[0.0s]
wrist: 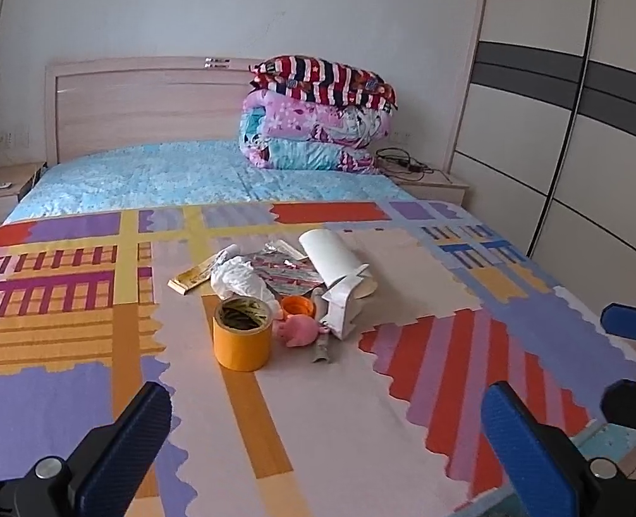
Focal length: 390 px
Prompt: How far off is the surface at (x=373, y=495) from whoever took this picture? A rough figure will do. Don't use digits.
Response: Eight inches

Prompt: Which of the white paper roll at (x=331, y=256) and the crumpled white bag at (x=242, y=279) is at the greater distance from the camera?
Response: The white paper roll

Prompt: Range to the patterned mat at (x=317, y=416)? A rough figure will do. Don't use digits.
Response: Eleven inches

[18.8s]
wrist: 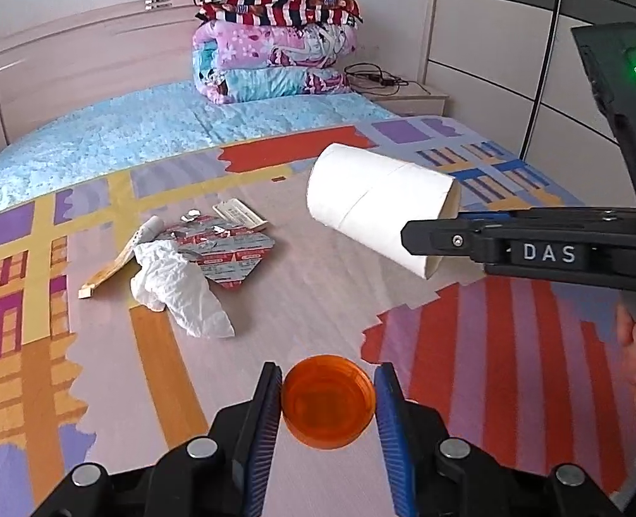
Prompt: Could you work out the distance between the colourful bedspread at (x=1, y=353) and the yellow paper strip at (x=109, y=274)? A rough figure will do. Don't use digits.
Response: Four inches

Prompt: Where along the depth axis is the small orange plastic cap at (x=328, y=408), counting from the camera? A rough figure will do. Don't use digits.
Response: Five inches

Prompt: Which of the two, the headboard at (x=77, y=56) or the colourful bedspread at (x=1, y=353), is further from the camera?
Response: The headboard

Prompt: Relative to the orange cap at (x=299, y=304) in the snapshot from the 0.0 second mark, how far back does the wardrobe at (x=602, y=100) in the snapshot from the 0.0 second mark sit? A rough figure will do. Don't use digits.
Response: Forty-one inches

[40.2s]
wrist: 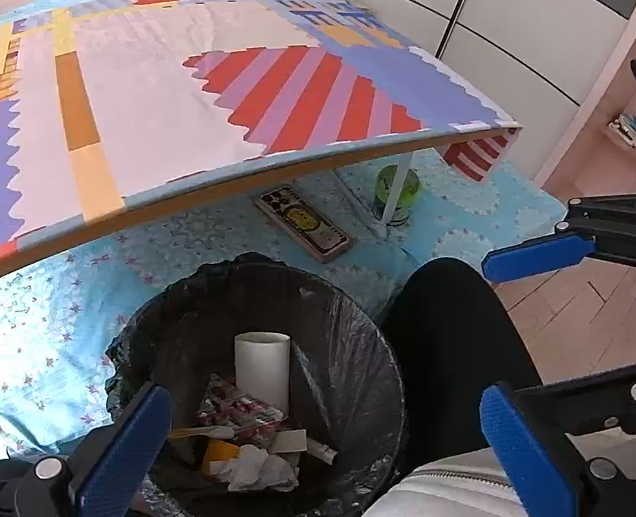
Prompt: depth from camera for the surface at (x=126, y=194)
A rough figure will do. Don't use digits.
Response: Eight inches

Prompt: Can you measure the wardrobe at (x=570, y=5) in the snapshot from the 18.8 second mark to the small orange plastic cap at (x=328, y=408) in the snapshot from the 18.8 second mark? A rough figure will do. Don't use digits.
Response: Seventy-nine inches

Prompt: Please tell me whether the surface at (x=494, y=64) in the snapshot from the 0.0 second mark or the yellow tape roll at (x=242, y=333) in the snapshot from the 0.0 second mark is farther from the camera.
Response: The surface at (x=494, y=64) in the snapshot from the 0.0 second mark

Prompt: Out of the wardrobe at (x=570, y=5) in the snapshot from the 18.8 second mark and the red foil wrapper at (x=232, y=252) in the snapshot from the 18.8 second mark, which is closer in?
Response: The red foil wrapper

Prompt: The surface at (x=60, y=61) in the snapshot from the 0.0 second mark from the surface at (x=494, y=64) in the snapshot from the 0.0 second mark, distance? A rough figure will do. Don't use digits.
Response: Ninety-six inches

